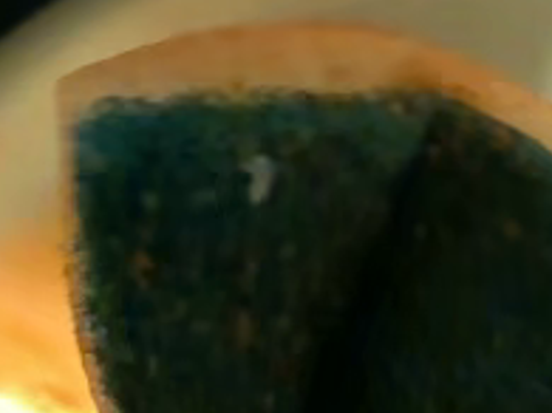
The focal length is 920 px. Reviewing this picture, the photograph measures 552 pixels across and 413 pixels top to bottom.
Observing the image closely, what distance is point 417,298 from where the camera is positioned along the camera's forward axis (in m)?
0.064

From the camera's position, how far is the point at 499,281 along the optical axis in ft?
0.211

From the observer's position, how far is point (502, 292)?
2.53 inches

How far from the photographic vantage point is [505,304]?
6.4 cm

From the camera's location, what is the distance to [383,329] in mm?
64

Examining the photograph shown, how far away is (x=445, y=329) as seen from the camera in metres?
0.064
